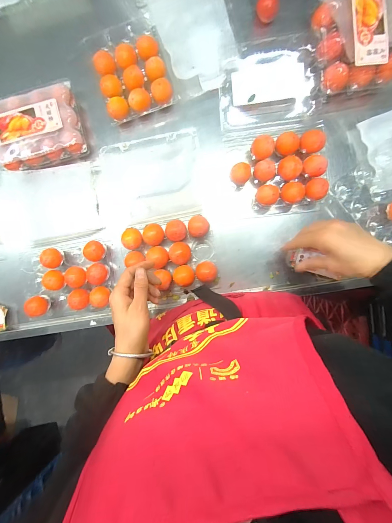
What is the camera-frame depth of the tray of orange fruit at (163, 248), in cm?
51.7
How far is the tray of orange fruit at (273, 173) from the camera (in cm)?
50.1
